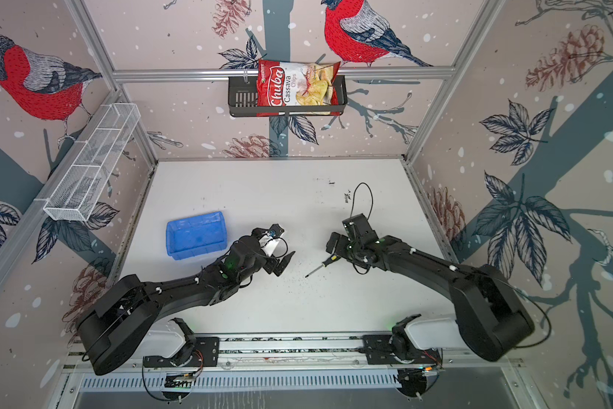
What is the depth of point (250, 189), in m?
1.105
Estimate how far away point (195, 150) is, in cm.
124.4
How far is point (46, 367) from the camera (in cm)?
68.5
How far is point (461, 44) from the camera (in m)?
0.884
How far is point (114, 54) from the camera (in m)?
0.910
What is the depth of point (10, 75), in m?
0.607
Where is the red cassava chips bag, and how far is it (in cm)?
(279, 83), 89.0 cm
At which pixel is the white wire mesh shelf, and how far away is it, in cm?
(79, 191), 72.6 cm
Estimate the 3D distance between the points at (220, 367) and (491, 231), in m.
0.885
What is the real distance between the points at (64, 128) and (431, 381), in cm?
121.4
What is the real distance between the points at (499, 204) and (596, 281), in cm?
26.7
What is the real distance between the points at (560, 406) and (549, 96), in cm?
76.9
